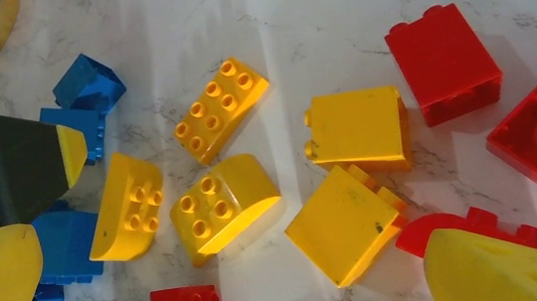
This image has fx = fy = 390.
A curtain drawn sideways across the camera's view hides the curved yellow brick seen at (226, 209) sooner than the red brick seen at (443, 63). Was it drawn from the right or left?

left

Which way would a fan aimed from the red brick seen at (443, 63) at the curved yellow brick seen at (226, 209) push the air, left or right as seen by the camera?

left

